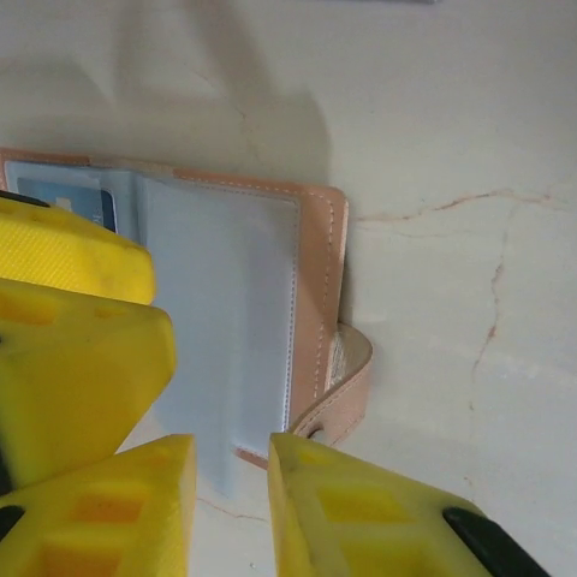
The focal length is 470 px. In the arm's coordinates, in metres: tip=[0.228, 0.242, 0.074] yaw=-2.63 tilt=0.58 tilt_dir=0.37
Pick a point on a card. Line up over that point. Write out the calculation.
Card: at (78, 198)
Spot straight below the gripper: (341, 340)
Offset right in the image ~ -0.099 m
Offset up in the image ~ 0.032 m
Image right, in the arm's axes = (cos(yaw), sin(yaw)) = (cos(-2.63), sin(-2.63)) = (-0.872, -0.490)
Image up, in the arm's axes = (-sin(yaw), cos(yaw)) = (0.490, -0.872)
Move = offset right * image right + offset up * image up = -0.099 * (-0.872, -0.490) + 0.032 * (0.490, -0.872) = (0.102, 0.021) m
Goal = tip + move = (0.228, 0.242) + (0.102, 0.021) = (0.330, 0.263) m
Distance to move = sqrt(0.102**2 + 0.021**2) = 0.104 m
Lined up before moving (within 0.02 m)? 0.104 >= 0.02, so no
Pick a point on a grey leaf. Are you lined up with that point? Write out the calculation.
Grey leaf: at (228, 289)
Spot straight below the gripper: (341, 340)
Offset right in the image ~ -0.042 m
Offset up in the image ~ 0.007 m
Image right, in the arm's axes = (cos(yaw), sin(yaw)) = (cos(-2.63), sin(-2.63)) = (-0.872, -0.490)
Image up, in the arm's axes = (-sin(yaw), cos(yaw)) = (0.490, -0.872)
Move = offset right * image right + offset up * image up = -0.042 * (-0.872, -0.490) + 0.007 * (0.490, -0.872) = (0.040, 0.014) m
Goal = tip + move = (0.228, 0.242) + (0.040, 0.014) = (0.268, 0.256) m
Distance to move = sqrt(0.040**2 + 0.014**2) = 0.042 m
Lined up (within 0.02 m)? 0.042 >= 0.02, so no
